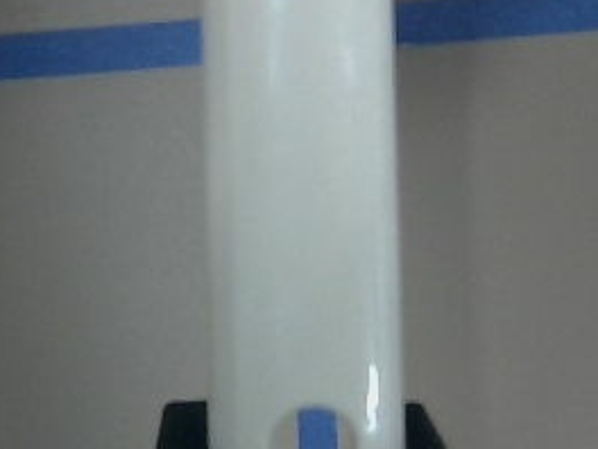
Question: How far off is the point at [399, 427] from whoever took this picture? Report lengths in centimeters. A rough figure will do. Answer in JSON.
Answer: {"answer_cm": 14}

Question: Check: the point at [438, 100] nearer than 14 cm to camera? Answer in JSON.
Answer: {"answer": false}

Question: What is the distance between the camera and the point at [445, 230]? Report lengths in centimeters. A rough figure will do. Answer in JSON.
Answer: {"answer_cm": 25}

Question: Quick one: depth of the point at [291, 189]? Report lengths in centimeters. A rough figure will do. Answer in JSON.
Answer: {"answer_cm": 14}

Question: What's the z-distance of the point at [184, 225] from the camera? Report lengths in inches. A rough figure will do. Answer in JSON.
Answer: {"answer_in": 9}

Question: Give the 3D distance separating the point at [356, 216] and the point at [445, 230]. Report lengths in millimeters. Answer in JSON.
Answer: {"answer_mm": 113}

